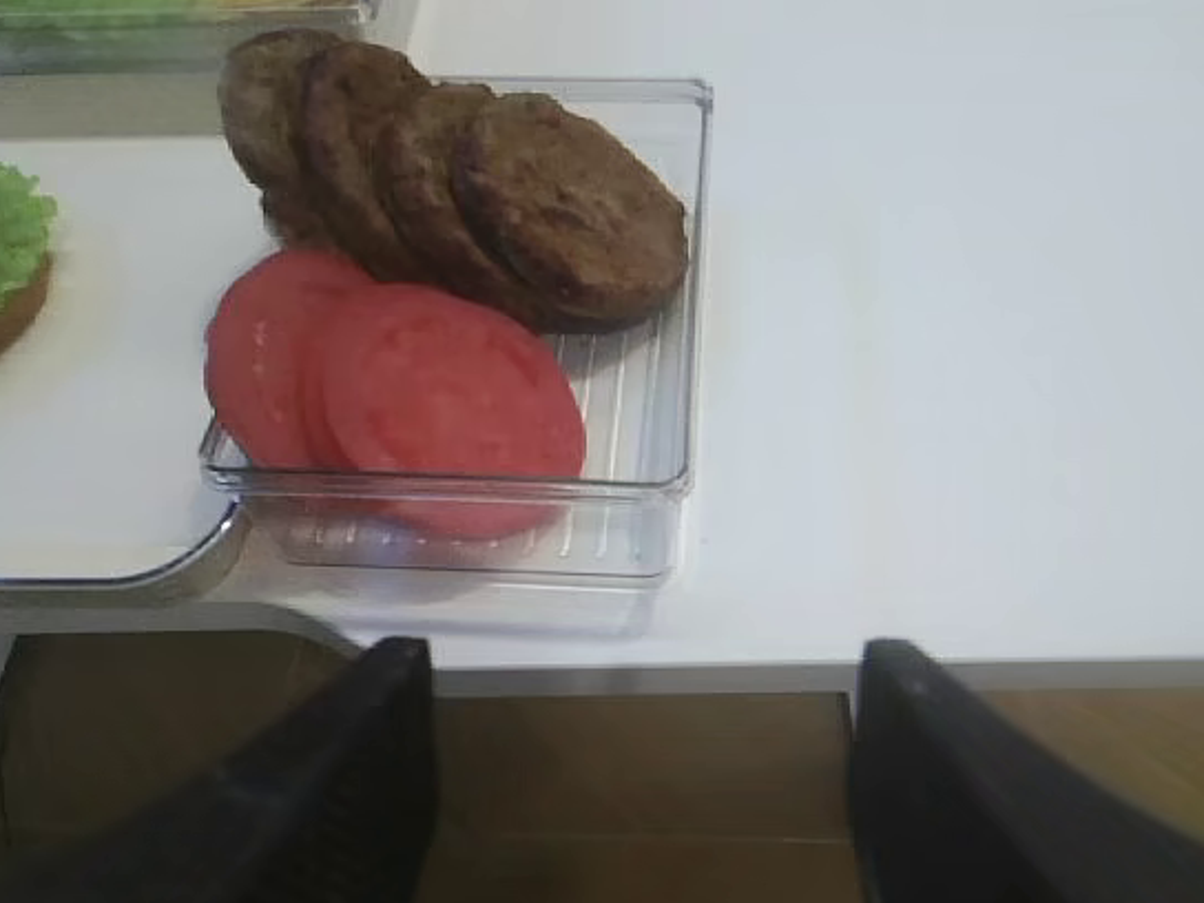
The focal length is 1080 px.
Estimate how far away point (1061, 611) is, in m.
0.315
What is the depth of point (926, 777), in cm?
9.7
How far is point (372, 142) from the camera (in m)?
0.348
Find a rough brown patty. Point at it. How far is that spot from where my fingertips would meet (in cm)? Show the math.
Where the fingertips would meet: pixel (644, 716), depth ≈ 12.2 cm
Rough brown patty: pixel (556, 195), depth ≈ 37.0 cm
Ahead = object depth − fingertip depth = 37.0 − 12.2 = 24.8 cm
Right of the fingertips ≈ -3.1 cm
Down from the fingertips ≈ -12.8 cm
Total distance = √(ahead² + right² + down²) = √(24.8² + (-3.1)² + (-12.8)²) = 28.1 cm
